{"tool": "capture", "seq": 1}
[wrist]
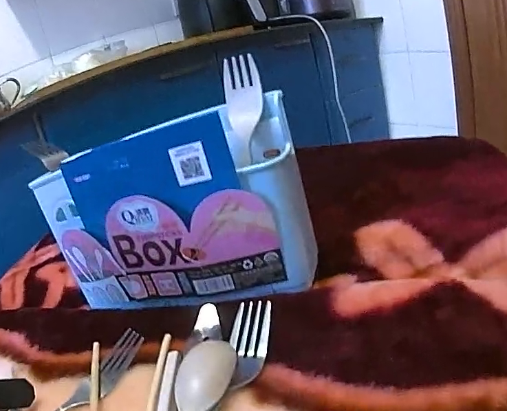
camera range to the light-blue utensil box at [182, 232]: 0.255 m.
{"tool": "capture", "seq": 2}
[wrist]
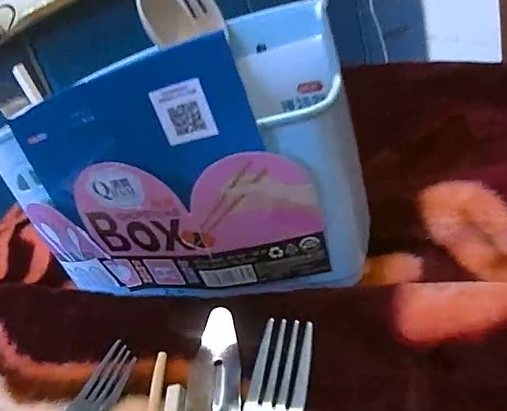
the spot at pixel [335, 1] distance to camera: 1.066 m.
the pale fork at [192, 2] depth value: 0.189 m.
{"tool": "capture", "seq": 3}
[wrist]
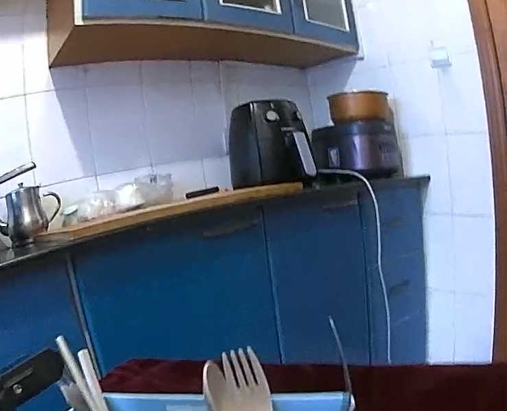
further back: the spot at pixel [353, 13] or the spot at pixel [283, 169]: The spot at pixel [353, 13].
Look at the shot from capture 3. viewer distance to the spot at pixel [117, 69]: 1.324 m.
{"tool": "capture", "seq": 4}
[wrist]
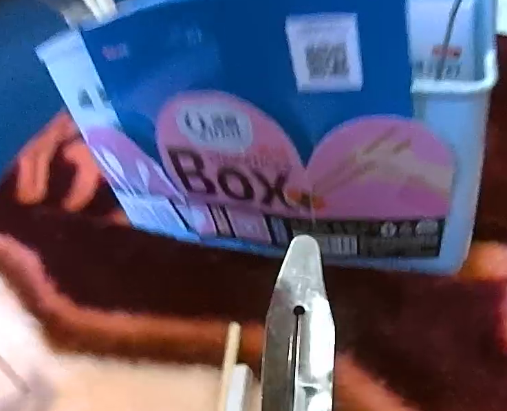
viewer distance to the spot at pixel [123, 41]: 0.145 m.
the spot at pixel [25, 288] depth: 0.225 m.
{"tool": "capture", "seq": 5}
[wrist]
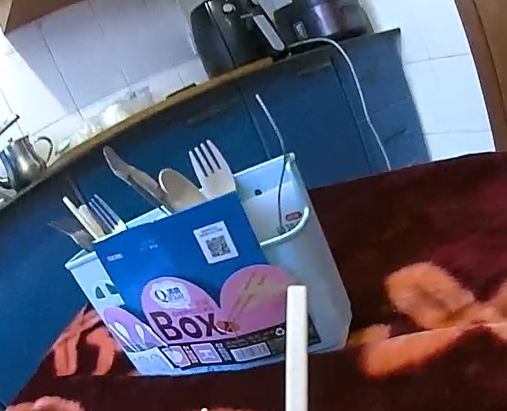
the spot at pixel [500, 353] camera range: 0.190 m.
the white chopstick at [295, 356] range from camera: 0.125 m.
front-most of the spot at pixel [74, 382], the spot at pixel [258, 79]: The spot at pixel [74, 382].
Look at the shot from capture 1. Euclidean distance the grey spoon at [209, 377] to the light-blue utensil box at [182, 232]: 0.095 m.
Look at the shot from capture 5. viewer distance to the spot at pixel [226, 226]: 0.244 m.
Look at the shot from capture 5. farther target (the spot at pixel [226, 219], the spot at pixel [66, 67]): The spot at pixel [66, 67].
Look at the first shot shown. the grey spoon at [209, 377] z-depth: 0.190 m.
